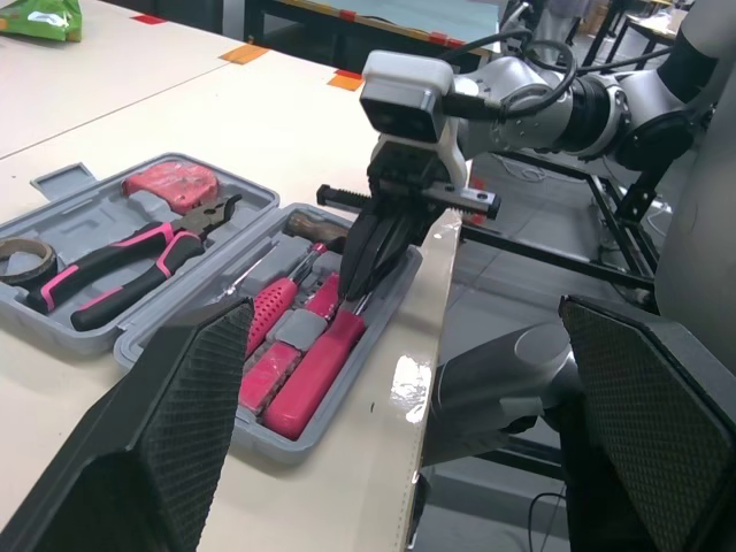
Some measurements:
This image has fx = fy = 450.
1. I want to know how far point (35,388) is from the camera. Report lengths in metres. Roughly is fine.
0.22 meters.
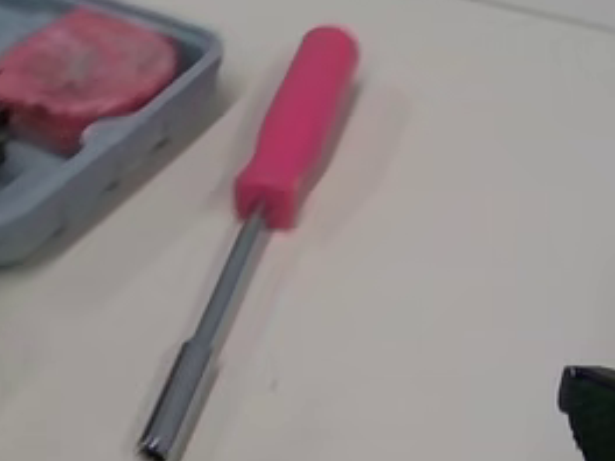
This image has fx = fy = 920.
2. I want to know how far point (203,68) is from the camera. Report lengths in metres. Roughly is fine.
0.30 meters.
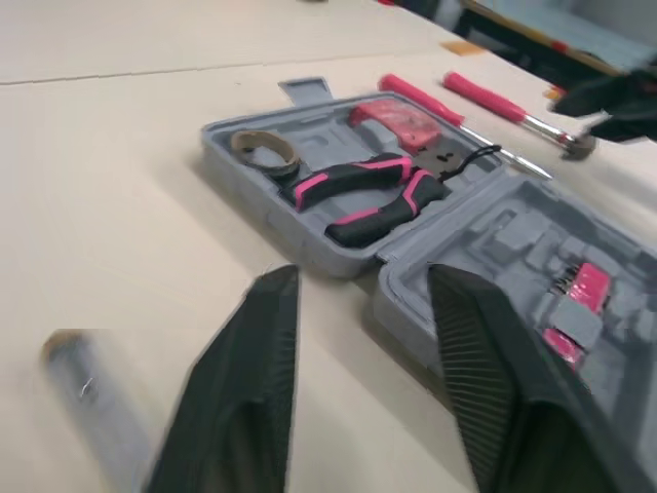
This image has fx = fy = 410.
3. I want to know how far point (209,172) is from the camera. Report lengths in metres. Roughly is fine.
0.21 meters.
